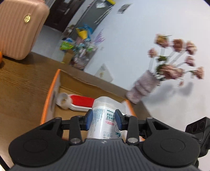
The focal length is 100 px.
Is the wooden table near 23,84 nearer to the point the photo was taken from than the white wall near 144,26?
yes
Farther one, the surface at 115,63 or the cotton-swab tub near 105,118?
the surface at 115,63
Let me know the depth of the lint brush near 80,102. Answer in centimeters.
31.8 cm
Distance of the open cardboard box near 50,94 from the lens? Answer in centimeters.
20.8 cm
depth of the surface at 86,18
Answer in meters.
2.250 m
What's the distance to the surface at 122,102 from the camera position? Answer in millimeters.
469 mm
